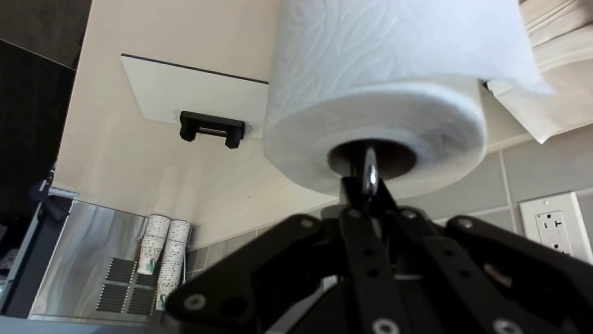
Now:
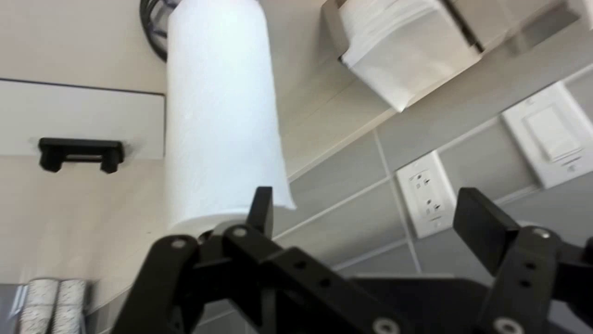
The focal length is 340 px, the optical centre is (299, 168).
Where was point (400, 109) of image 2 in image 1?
[541, 141]
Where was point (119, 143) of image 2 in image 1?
[243, 123]
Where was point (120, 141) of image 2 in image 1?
[243, 121]
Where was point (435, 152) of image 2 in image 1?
[574, 194]
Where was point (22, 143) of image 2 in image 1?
[168, 113]
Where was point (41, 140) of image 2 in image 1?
[181, 112]
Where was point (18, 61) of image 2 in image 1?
[179, 50]
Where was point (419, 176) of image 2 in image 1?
[548, 215]
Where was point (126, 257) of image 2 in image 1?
[225, 212]
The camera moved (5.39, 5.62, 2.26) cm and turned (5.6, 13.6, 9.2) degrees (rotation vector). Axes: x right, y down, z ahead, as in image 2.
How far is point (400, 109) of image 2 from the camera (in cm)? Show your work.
In image 1: (541, 141)
Lens distortion: small
Without the rotation = (541, 141) rotated by (-5.6, -13.6, -9.2) degrees = (431, 148)
Disparity in y = 148 - 109 = 39 px
Pixels from centre = 148 - 168 = -20 px
Depth = (focal length * move down - pixels from centre * move ahead) / disparity = (340 * 5.62 - (-20) * 2.26) / 39 = (1910.8 - (-45.2)) / 39 = 1956 / 39 = 50.2 cm
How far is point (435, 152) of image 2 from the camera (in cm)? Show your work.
In image 1: (574, 194)
Lens distortion: small
Without the rotation = (574, 194) rotated by (-5.6, -13.6, -9.2) degrees = (464, 189)
Disparity in y = 189 - 152 = 37 px
Pixels from centre = 189 - 168 = 21 px
Depth = (focal length * move down - pixels from centre * move ahead) / disparity = (340 * 5.62 - 21 * 2.26) / 37 = (1910.8 - 47.46) / 37 = 1863.34 / 37 = 50.4 cm
